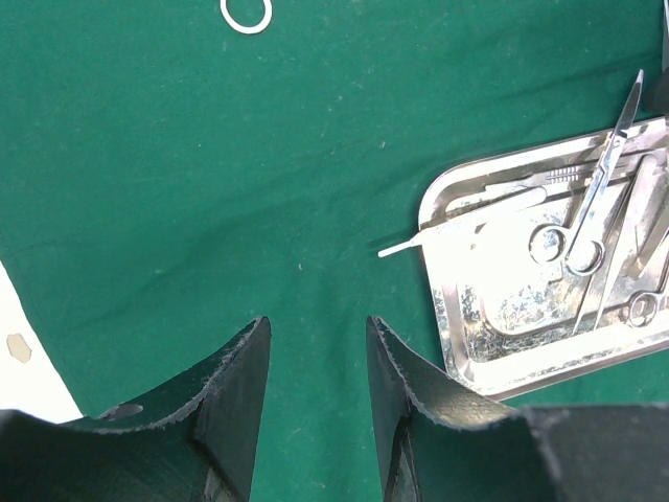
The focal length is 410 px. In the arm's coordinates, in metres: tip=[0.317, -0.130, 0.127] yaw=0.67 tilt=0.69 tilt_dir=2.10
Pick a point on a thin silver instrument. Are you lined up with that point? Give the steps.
Thin silver instrument: pixel (530, 198)
Where the gripper would land if it went straight down: (305, 265)
Offset right in the picture ≈ 0.149 m
Offset up in the picture ≈ 0.043 m
Picture right, in the arm's axes = (cos(yaw), sin(yaw)) = (cos(0.67), sin(0.67)) = (0.784, 0.621)
Picture up, in the arm's axes = (-sin(yaw), cos(yaw)) = (-0.621, 0.784)
Move = offset right · picture right + offset up · picture up = 0.149 · (0.784, 0.621) + 0.043 · (-0.621, 0.784) = (0.090, 0.126) m
New position = tip + move = (0.317, -0.130) + (0.090, 0.126) = (0.407, -0.004) m
Distance to move = √(0.090² + 0.126²) = 0.155 m
Lined up (within 0.02 m)? 0.155 ≥ 0.02, so no
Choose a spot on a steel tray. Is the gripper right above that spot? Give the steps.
Steel tray: pixel (505, 307)
Where the gripper would land if it went straight down: (305, 265)
Offset right in the picture ≈ 0.138 m
Offset up in the picture ≈ -0.032 m
Picture right, in the arm's axes = (cos(yaw), sin(yaw)) = (cos(0.67), sin(0.67)) = (0.784, 0.621)
Picture up, in the arm's axes = (-sin(yaw), cos(yaw)) = (-0.621, 0.784)
Move = offset right · picture right + offset up · picture up = 0.138 · (0.784, 0.621) + (-0.032) · (-0.621, 0.784) = (0.128, 0.061) m
New position = tip + move = (0.317, -0.130) + (0.128, 0.061) = (0.445, -0.069) m
Distance to move = √(0.128² + 0.061²) = 0.142 m
Lined up (within 0.02 m)? 0.142 ≥ 0.02, so no
